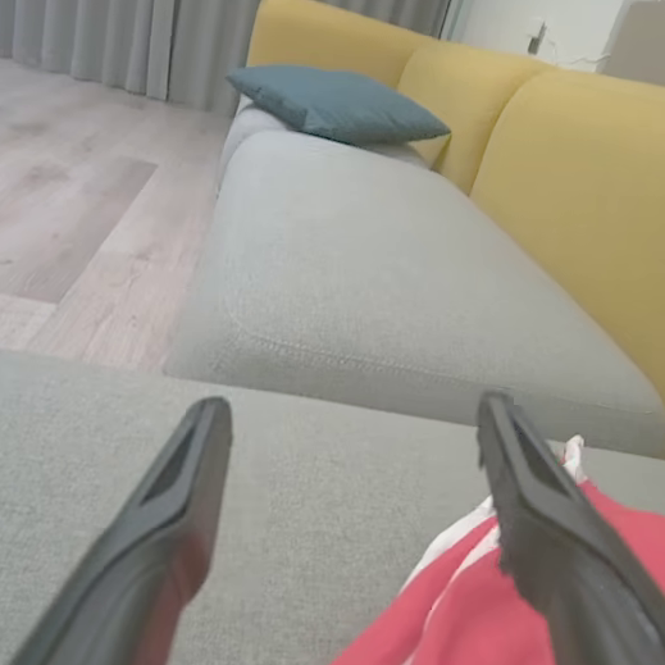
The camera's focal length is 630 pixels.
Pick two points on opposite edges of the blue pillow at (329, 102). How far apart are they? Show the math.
True size ≈ 64.5 cm
Endpoints: (228, 77), (449, 132)
Size in pixels = √((449 − 228)² + (132 − 77)²) = 228 px
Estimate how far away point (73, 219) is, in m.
1.60
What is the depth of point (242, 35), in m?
3.35
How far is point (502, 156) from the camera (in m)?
1.48
